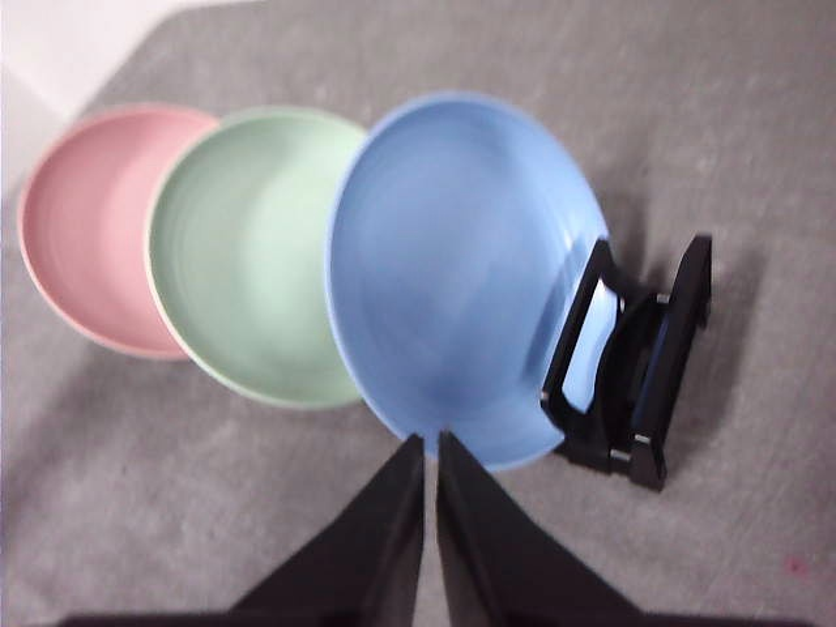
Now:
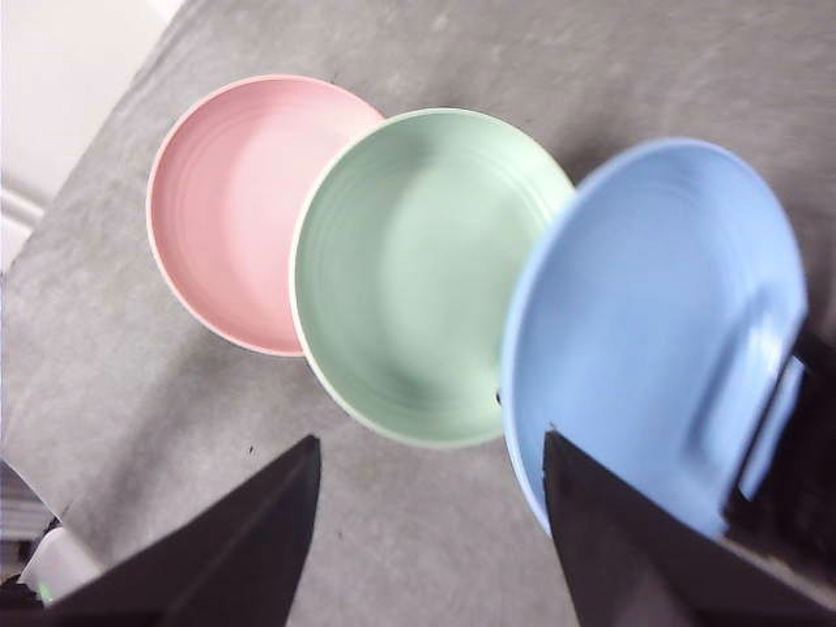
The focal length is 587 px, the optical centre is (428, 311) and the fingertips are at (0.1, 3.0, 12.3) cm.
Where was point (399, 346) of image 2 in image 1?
[269, 332]
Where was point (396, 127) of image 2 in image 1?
[238, 131]
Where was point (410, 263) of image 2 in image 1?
[272, 256]
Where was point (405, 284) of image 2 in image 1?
[269, 273]
